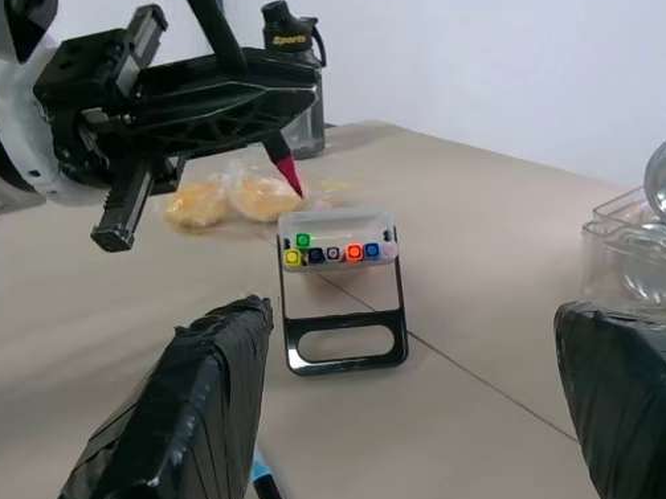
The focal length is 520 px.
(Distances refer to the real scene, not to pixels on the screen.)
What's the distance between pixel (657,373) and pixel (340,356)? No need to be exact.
288 mm

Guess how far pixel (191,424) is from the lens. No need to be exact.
61 mm

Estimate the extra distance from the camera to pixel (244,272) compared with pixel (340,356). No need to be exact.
121 mm

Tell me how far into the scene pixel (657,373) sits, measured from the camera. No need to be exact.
64 mm

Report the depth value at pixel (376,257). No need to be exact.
336 mm

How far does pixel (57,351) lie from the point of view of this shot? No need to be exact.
373 mm

